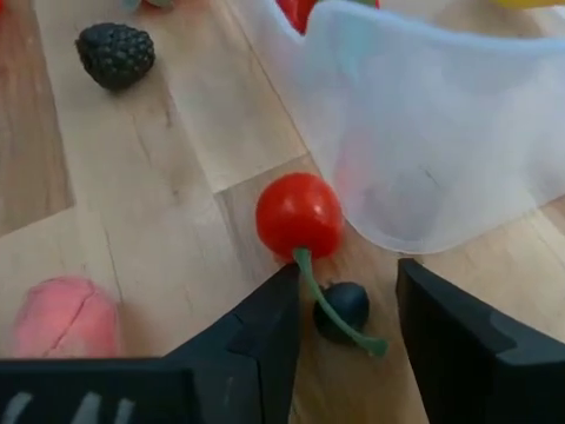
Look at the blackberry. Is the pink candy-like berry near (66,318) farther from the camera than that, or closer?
closer
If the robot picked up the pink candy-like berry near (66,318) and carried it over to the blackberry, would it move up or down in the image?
up
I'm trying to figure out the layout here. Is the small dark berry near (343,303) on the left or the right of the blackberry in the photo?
right
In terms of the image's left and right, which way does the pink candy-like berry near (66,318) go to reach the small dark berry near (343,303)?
right
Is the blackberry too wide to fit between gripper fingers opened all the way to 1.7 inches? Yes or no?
No
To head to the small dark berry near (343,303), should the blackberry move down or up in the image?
down
